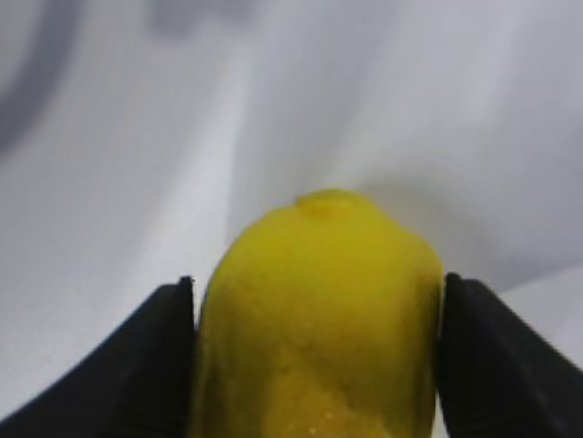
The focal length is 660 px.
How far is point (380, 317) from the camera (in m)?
0.105
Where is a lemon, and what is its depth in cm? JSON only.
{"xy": [311, 415], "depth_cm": 10.1}
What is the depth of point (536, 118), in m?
0.134
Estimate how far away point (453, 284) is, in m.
0.114
